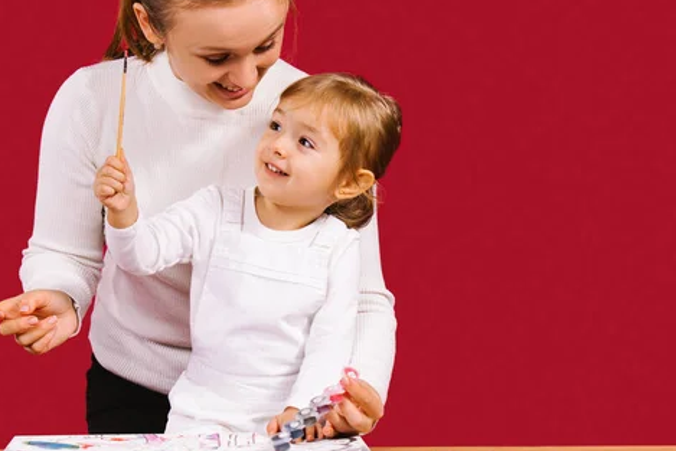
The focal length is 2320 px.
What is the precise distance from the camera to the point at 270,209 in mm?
4337

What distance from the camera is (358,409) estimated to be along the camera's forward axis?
401 cm

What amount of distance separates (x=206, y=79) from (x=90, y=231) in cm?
45

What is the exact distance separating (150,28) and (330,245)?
0.55m

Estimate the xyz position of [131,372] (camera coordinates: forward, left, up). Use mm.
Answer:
(4736, 420, -300)

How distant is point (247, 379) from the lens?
4249mm

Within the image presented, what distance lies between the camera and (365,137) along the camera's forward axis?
14.2 feet

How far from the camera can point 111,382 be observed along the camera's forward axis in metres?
4.80

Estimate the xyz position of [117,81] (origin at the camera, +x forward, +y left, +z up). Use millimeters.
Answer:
(4634, 440, 288)

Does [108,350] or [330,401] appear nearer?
[330,401]

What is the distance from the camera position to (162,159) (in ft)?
15.1

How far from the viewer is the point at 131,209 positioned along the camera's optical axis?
4.14 m

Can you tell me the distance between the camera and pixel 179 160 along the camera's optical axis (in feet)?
15.1

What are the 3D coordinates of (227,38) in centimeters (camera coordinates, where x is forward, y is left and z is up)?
(418, 20, 34)

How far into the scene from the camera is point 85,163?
4.59m

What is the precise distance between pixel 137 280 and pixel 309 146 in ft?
1.95

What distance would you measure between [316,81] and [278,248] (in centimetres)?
32

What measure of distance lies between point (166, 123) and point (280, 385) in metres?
0.65

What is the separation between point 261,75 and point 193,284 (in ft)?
1.41
